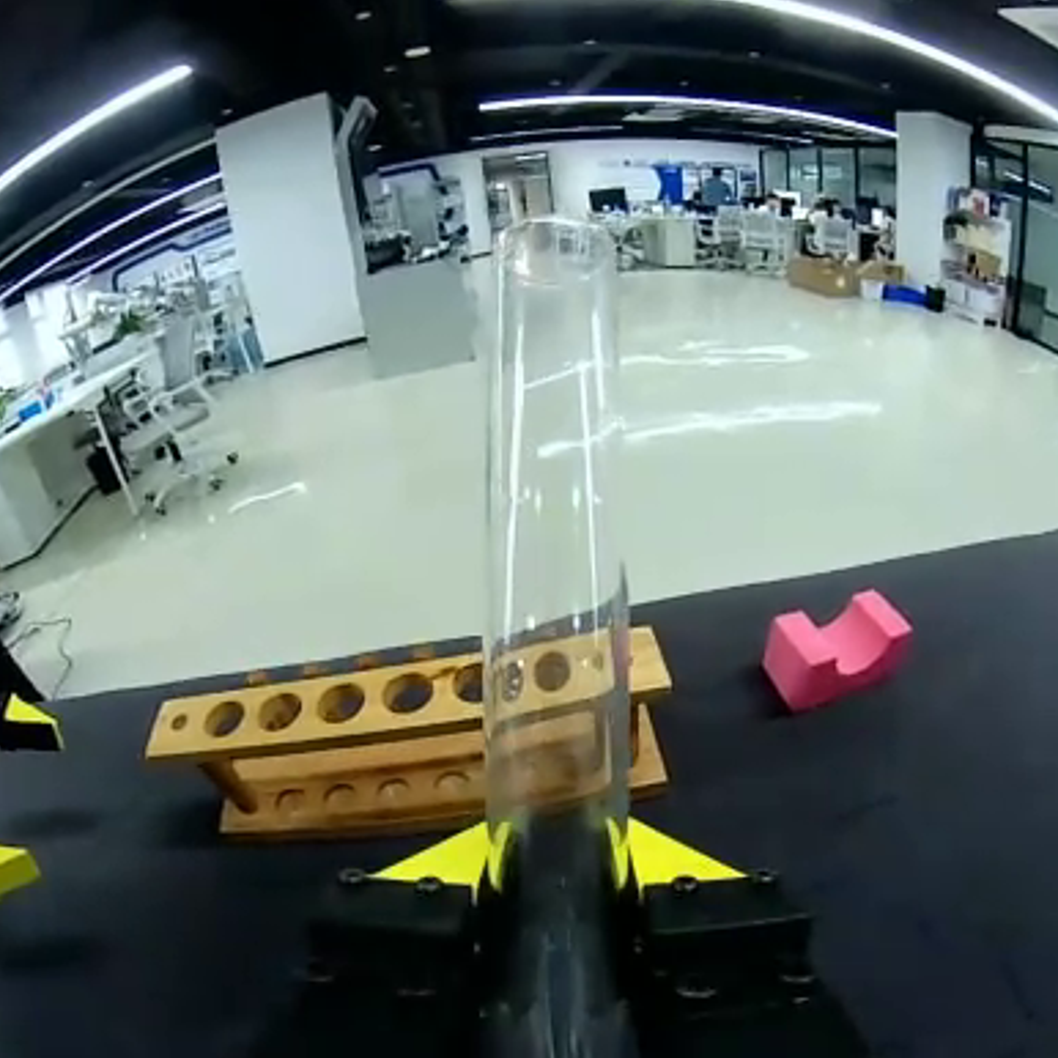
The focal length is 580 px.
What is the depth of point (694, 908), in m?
0.075
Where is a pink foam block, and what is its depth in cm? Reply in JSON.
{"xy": [815, 664], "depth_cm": 28.7}
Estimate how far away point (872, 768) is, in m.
0.274
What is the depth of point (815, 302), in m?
4.477
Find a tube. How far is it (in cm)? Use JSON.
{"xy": [560, 596], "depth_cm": 9.5}
